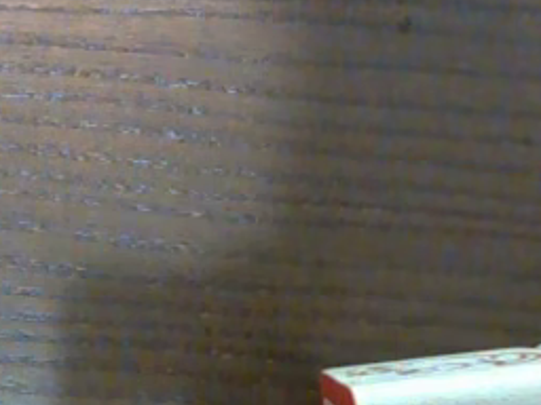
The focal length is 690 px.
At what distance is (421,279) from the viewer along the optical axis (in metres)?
0.102

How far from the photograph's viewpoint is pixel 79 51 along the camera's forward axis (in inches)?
4.14

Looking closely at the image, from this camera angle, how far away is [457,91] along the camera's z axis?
106mm

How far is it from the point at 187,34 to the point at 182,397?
5.4cm

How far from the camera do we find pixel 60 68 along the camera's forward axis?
105 millimetres

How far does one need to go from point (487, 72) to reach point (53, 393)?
8.1 centimetres

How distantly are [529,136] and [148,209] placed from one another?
0.058m

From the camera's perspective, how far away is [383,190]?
0.339 ft

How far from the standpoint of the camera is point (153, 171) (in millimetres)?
103

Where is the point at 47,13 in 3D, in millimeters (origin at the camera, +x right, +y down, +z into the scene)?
(-33, -28, 106)

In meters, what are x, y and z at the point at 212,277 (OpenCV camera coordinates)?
(-0.009, 0.011, 0.101)

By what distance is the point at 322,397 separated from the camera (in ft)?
0.326

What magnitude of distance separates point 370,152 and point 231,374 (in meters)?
0.039

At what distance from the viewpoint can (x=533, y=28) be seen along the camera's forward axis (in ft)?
0.351

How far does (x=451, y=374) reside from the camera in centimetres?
7.4

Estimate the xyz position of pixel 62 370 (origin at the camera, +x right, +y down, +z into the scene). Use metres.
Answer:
(-0.031, 0.025, 0.099)
